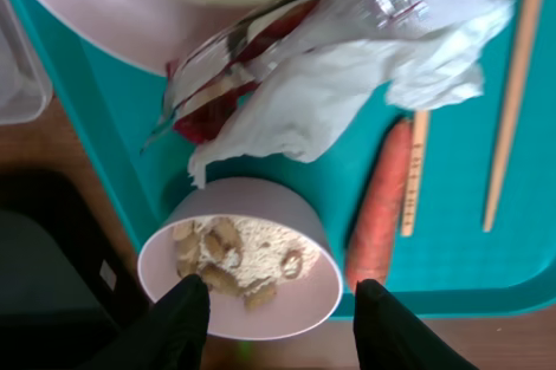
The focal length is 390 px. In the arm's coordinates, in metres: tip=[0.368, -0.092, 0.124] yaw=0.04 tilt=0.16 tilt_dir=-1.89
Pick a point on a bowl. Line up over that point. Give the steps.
Bowl: at (251, 198)
Going straight down, the gripper lands at: (292, 131)
Gap right in the image ≈ -0.022 m
Gap up in the image ≈ -0.053 m
Image right, in the arm's axes = (cos(yaw), sin(yaw)) = (cos(0.04), sin(0.04)) = (0.999, 0.040)
Image up, in the arm's axes = (-sin(yaw), cos(yaw)) = (-0.040, 0.999)
Move = gap right × image right + gap up × image up = -0.022 × (0.999, 0.040) + (-0.053) × (-0.040, 0.999) = (-0.020, -0.054) m
Target = tip + move = (0.368, -0.092) + (-0.020, -0.054) = (0.348, -0.146) m
Length of the move = √((-0.020)² + (-0.054)²) = 0.058 m
Lined up before the move (within 0.02 m)? 0.058 ≥ 0.02, so no
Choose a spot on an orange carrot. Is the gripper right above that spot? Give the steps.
Orange carrot: at (372, 240)
Going straight down, the gripper lands at: (292, 131)
Gap right in the image ≈ 0.048 m
Gap up in the image ≈ -0.089 m
Image right, in the arm's axes = (cos(yaw), sin(yaw)) = (cos(0.04), sin(0.04)) = (0.999, 0.040)
Image up, in the arm's axes = (-sin(yaw), cos(yaw)) = (-0.040, 0.999)
Move = gap right × image right + gap up × image up = 0.048 × (0.999, 0.040) + (-0.089) × (-0.040, 0.999) = (0.052, -0.087) m
Target = tip + move = (0.368, -0.092) + (0.052, -0.087) = (0.420, -0.179) m
Length of the move = √(0.052² + (-0.087)²) = 0.101 m
Lined up (within 0.02 m)? 0.101 ≥ 0.02, so no
